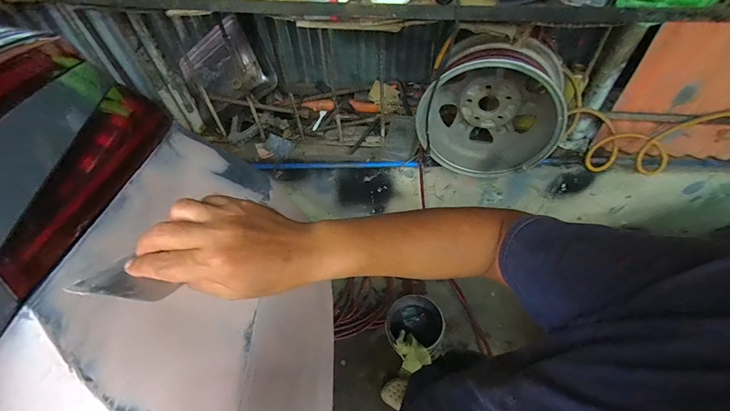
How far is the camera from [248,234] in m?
0.28

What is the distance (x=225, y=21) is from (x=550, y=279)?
3.840 feet

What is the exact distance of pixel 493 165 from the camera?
111.6cm

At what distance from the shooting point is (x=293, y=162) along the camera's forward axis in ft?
4.06

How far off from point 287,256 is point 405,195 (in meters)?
1.11

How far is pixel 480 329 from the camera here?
152.3 cm

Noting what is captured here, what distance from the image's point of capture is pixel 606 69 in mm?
982

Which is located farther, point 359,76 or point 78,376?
point 359,76

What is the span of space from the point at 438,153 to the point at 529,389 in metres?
0.85

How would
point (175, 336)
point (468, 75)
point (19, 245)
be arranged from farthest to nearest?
point (468, 75)
point (175, 336)
point (19, 245)

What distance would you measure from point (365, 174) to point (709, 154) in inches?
48.17

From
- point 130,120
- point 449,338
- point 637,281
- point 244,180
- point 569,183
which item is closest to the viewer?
point 637,281

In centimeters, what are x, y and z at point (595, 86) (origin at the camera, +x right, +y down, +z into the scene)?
(76.2, -39.4, 107.2)

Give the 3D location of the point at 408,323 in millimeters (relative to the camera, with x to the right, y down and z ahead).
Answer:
(197, 530, 1458)

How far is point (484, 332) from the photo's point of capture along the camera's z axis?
4.978ft

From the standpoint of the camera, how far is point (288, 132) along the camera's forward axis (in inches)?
50.26

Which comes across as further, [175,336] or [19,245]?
[175,336]

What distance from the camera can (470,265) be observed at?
38.4 cm

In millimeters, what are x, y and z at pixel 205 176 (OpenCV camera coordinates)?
(-252, -46, 512)

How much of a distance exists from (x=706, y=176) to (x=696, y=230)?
0.27m

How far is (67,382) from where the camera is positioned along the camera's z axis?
0.896 feet

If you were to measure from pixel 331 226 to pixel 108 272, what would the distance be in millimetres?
199

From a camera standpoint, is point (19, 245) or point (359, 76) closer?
point (19, 245)
